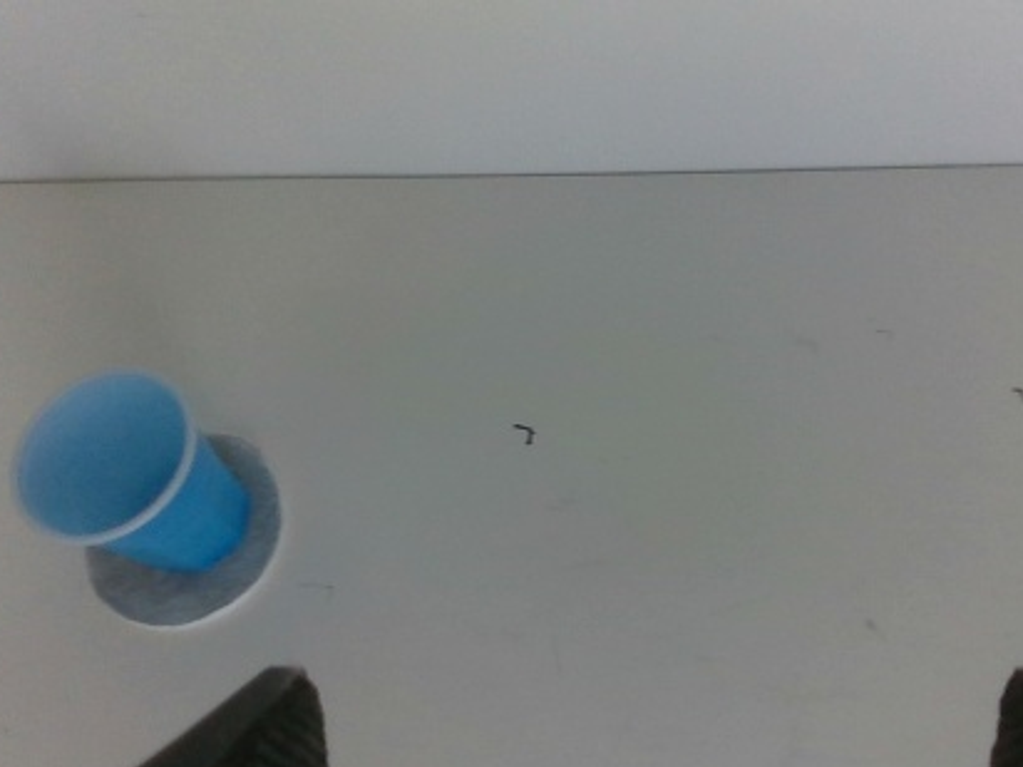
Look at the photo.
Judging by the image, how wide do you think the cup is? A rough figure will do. 6 centimetres
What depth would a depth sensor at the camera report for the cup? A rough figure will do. 44 centimetres
